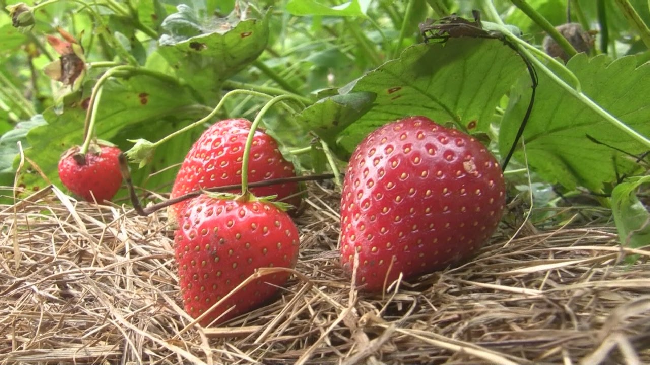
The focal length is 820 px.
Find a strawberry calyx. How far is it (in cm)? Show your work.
Pixel: (250, 198)
Edges: (203, 191), (292, 205)
Span in pixels = √((292 − 203)² + (205 − 191)²) = 90 px
Physical span ≈ 2.2 cm
Depth = focal length × physical span / span in pixels = 820 × 2.2 / 90 = 20.0 cm
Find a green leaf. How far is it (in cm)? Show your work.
Pixel: (421, 90)
Edges: (306, 121), (522, 63)
Span in pixels = √((522 − 306)² + (121 − 63)²) = 224 px
Physical span ≈ 5.7 cm
Depth = focal length × physical span / span in pixels = 820 × 5.7 / 224 = 20.9 cm
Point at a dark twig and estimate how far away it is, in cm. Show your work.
Pixel: (199, 192)
Edges: (129, 192), (332, 177)
Span in pixels = √((332 − 129)² + (192 − 177)²) = 204 px
Physical span ≈ 5.3 cm
Depth = focal length × physical span / span in pixels = 820 × 5.3 / 204 = 21.3 cm
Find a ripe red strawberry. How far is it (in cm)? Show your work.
Pixel: (417, 201)
Edges: (343, 265), (481, 145)
Span in pixels = √((481 − 343)² + (265 − 145)²) = 183 px
Physical span ≈ 4.3 cm
Depth = focal length × physical span / span in pixels = 820 × 4.3 / 183 = 19.3 cm
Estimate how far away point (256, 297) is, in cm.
19.8
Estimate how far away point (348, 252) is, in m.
0.20
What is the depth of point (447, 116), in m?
0.22
